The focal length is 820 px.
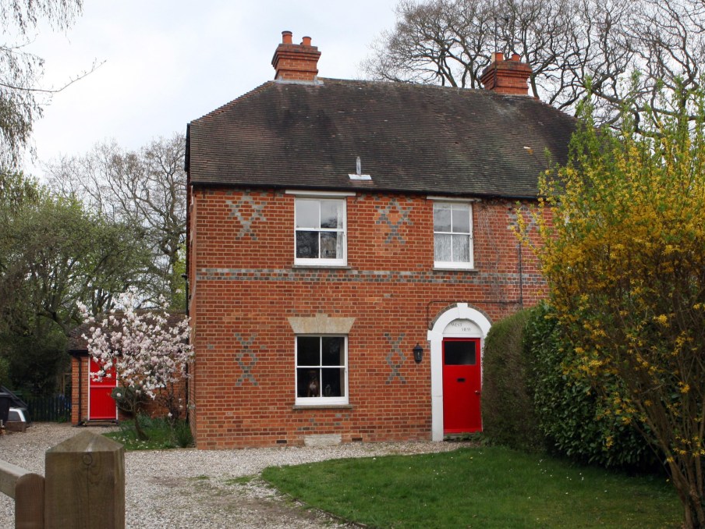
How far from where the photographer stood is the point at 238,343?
16.9m

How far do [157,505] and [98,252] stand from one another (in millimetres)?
23714

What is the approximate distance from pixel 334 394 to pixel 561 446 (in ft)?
20.5

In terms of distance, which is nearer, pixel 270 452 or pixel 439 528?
pixel 439 528

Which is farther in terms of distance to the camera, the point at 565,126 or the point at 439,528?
the point at 565,126

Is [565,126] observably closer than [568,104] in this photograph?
Yes

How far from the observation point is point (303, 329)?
56.8 ft

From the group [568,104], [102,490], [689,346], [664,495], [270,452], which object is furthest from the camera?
[568,104]

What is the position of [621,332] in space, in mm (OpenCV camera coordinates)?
(2423, 615, 7376)

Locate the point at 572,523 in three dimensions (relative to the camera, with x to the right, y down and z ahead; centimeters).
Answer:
(230, 269, 853)

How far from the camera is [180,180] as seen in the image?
122 ft

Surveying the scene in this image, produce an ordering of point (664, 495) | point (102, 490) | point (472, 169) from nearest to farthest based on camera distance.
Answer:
point (102, 490) < point (664, 495) < point (472, 169)

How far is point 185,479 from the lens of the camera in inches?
496

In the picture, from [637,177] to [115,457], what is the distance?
592 centimetres

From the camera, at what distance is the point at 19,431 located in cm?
2300

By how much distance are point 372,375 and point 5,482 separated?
14.6 m

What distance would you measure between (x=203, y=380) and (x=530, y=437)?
22.0 ft

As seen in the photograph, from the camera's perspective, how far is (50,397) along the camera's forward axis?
28476 mm

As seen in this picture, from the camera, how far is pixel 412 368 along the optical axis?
17.7 m

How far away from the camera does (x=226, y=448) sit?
16.6 m

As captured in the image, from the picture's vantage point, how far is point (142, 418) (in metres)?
21.0

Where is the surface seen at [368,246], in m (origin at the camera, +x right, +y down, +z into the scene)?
(0.35, -0.38, 17.78)

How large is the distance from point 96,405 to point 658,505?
19283mm
